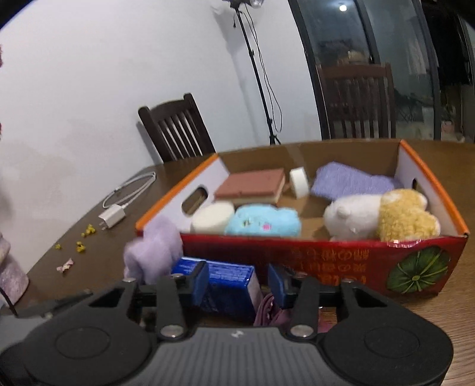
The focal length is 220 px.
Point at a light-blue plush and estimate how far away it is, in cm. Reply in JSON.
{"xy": [256, 219], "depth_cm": 23.9}
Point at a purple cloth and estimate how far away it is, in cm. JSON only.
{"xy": [337, 180], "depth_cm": 26.3}
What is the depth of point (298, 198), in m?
0.315
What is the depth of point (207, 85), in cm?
120.6
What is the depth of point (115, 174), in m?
0.686
